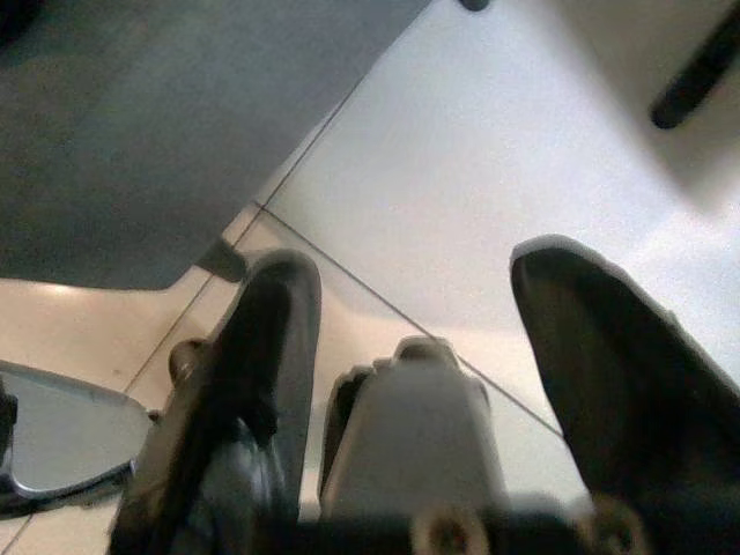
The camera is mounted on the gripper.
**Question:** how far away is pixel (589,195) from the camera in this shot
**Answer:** Estimated at 543 mm.

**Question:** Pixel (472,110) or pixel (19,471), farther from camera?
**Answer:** Farther: pixel (472,110)

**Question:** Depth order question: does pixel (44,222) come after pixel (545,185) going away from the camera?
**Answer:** no

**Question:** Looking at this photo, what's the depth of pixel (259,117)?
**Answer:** 266 mm from the camera.

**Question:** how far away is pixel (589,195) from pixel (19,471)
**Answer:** Approximately 575 mm.

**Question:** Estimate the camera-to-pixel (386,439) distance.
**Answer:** 95 mm.

